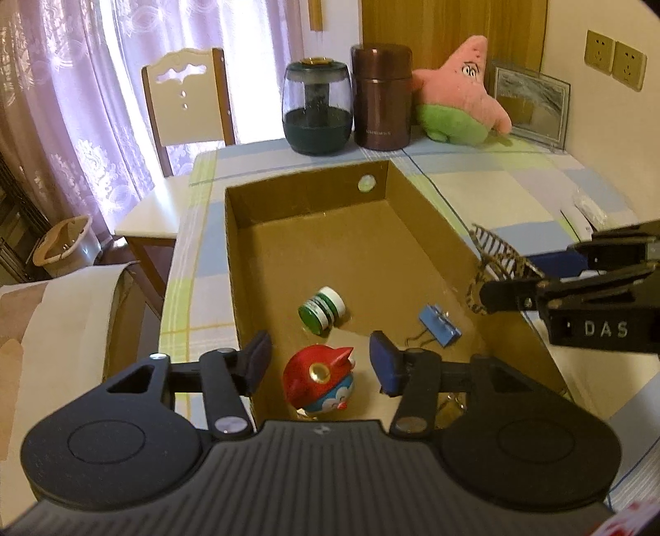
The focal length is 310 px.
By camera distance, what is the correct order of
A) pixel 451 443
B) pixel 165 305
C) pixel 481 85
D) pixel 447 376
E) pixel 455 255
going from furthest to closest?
pixel 481 85 → pixel 165 305 → pixel 455 255 → pixel 447 376 → pixel 451 443

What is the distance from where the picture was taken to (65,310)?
2.055 feet

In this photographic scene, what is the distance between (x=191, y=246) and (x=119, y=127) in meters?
1.244

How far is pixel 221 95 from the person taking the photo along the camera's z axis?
938mm

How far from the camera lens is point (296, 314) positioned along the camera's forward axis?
0.294 metres

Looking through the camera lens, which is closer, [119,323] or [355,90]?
[355,90]

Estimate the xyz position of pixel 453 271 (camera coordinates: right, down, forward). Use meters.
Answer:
(0.133, 0.009, 0.290)

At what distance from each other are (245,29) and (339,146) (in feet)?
3.281

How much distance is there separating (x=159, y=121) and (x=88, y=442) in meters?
1.312

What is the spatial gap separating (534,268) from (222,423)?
19.4 centimetres

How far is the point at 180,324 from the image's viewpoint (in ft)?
0.951

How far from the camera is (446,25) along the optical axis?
0.447 meters

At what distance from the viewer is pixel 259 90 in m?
1.225

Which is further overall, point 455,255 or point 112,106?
point 112,106

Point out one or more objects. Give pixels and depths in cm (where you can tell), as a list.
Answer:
- pink star plush [462, 95]: 45.4 cm
- brown canister [384, 97]: 45.8 cm
- open cardboard box [429, 215]: 31.7 cm
- chair [186, 107]: 98.2 cm
- dark glass jar [318, 111]
- blue binder clip [439, 326]: 26.2 cm

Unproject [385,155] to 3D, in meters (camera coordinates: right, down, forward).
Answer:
(0.114, -0.189, 0.516)

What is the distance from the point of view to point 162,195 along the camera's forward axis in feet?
3.582

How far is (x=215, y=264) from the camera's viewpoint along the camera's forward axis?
13.64 inches
